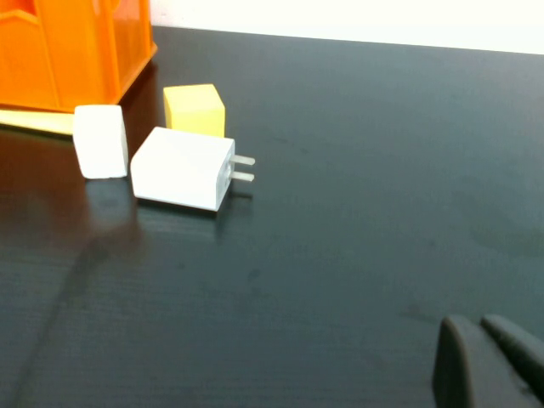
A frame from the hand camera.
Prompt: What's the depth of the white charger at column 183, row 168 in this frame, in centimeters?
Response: 37.3 centimeters

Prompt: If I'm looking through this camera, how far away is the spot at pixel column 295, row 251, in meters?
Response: 0.361 meters

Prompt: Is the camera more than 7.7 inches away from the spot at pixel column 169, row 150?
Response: yes

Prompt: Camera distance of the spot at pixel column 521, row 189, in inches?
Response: 17.4 inches

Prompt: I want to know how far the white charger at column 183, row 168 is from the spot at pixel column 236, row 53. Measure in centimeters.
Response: 27.9 centimeters

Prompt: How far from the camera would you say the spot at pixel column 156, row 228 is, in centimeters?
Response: 36.9 centimeters

